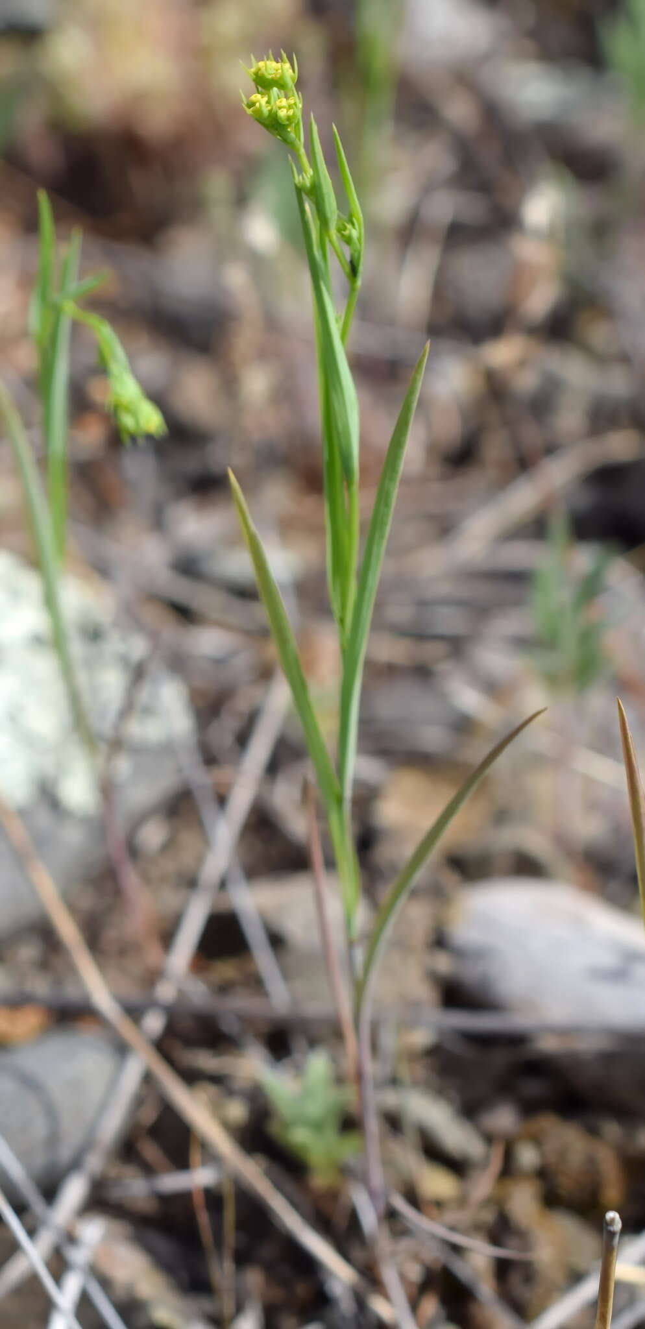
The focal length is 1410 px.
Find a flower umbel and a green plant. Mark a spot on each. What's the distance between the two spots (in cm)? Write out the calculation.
Flower umbel: pixel (125, 389), depth: about 20.1 cm
Green plant: pixel (342, 514), depth: about 18.4 cm
Offset across the image: about 3.6 cm
Depth offset = 20.1 - 18.4 = 1.7 cm
Total distance = sqrt(offset across the image^2 + depth offset^2) = sqrt(3.6^2 + 1.7^2) = 4.0 cm
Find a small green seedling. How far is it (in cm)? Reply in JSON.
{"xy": [570, 614], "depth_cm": 28.7}
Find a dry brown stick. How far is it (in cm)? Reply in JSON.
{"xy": [329, 943], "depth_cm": 22.1}
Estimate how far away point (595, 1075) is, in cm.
25.5
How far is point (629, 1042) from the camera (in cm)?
25.2
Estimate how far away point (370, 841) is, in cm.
31.8
